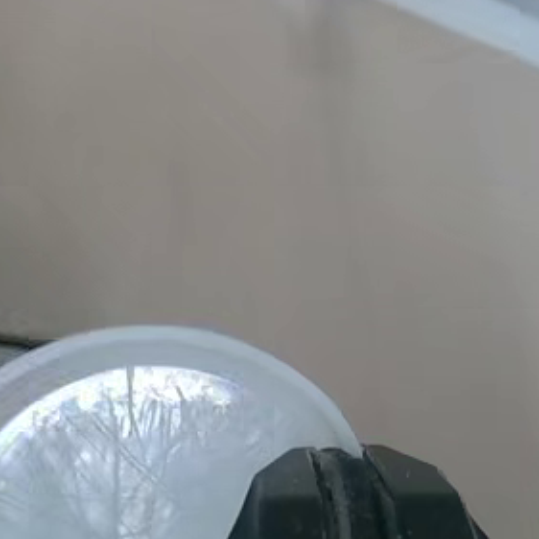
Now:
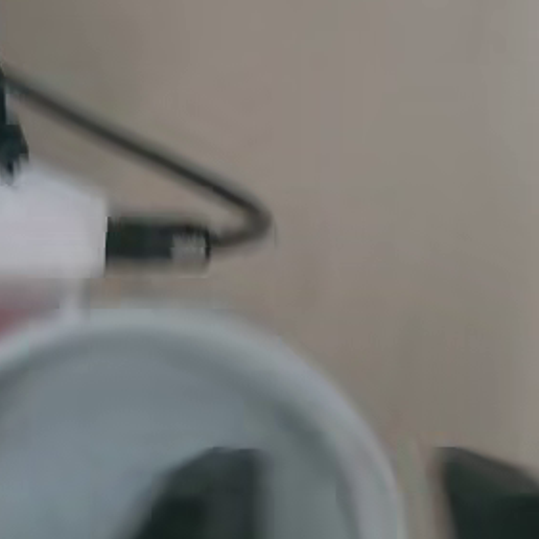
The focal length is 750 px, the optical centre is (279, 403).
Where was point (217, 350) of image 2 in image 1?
moved
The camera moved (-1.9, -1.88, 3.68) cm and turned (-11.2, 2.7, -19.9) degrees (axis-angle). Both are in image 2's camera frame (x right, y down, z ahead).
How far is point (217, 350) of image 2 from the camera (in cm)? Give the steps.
In image 1: it moved, so can't triangulate
Depth by eye ≈ 10.3 cm
